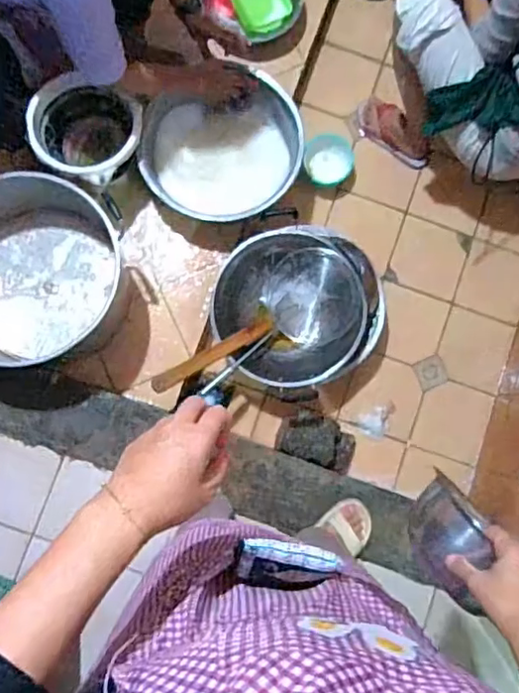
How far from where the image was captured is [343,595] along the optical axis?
45.7 cm

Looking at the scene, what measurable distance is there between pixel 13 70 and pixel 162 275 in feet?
1.845

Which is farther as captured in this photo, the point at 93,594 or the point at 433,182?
the point at 433,182

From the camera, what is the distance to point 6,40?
1.214 metres

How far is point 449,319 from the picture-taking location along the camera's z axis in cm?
157.4

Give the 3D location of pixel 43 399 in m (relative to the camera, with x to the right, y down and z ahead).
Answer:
(-0.503, 0.122, 1.344)

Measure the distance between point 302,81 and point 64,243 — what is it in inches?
32.15

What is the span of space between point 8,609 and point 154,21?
4.665ft

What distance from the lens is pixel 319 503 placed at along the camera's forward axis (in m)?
1.323

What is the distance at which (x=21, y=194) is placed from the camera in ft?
4.383

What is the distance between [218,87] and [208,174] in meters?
0.231

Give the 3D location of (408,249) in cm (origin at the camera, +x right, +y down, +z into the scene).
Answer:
(42.6, -27.7, 160.3)

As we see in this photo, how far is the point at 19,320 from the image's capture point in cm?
133.6

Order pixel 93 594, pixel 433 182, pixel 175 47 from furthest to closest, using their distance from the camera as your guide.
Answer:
1. pixel 433 182
2. pixel 175 47
3. pixel 93 594

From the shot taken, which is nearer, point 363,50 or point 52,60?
point 52,60

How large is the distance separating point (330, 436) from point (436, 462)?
309mm

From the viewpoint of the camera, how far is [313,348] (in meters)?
1.427

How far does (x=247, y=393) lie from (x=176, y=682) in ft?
4.153

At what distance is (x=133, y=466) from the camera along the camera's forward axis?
43.3cm

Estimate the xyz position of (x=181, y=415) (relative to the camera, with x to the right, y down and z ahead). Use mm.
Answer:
(-63, 57, 469)

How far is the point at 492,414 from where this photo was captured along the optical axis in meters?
1.512

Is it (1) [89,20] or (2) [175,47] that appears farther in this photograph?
(2) [175,47]

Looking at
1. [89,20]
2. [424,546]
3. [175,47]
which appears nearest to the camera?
[424,546]
